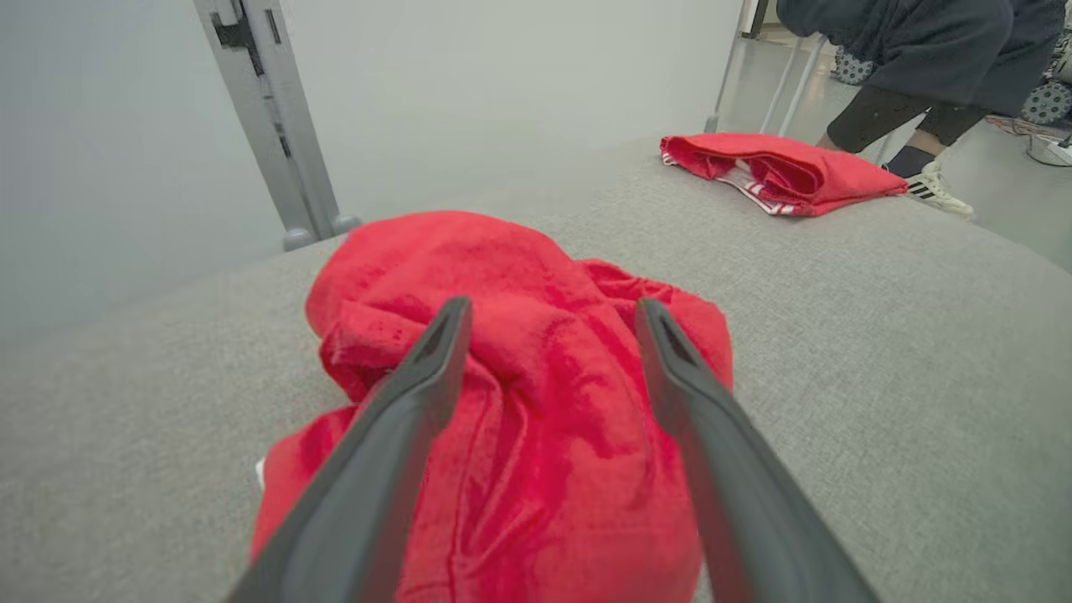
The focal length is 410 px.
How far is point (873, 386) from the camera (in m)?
0.23
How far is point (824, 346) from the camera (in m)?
0.25
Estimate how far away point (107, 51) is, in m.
0.37
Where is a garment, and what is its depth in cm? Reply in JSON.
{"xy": [801, 181], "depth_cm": 36.6}
